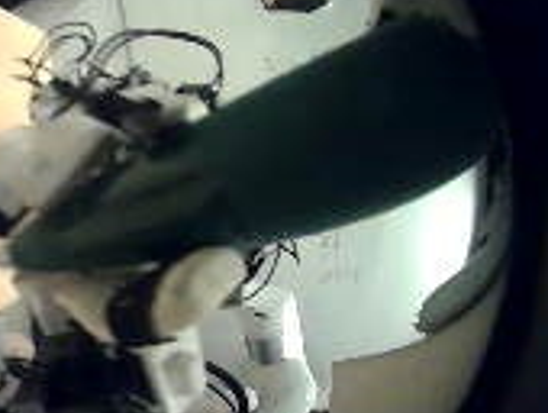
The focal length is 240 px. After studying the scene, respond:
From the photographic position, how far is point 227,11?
0.980m

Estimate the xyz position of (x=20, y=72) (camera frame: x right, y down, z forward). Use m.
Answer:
(-0.528, -0.356, 0.307)

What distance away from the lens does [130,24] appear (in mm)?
851

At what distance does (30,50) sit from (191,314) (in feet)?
2.499

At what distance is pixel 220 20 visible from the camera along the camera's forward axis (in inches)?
38.52

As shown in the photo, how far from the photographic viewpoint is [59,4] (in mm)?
693

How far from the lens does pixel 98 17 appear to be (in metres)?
0.789

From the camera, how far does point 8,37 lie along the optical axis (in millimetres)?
247

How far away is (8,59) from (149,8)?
84.0 centimetres

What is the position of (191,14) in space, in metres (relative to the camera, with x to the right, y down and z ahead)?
(-0.225, -0.859, 0.936)

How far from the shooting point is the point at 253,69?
1053 mm

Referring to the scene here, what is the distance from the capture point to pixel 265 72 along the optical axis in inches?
42.15

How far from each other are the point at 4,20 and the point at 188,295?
723 millimetres

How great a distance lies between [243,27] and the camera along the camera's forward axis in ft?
3.321

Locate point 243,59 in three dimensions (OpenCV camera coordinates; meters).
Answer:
(-0.058, -0.617, 1.034)
